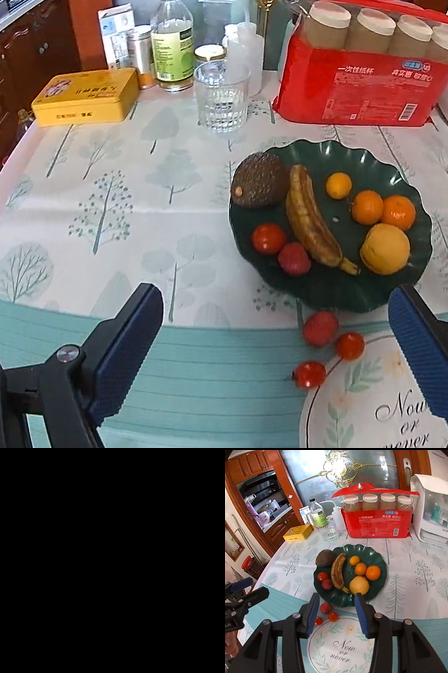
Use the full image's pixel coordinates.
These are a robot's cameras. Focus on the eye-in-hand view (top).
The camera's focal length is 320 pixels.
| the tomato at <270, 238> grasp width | 34 mm |
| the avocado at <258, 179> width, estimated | 61 mm |
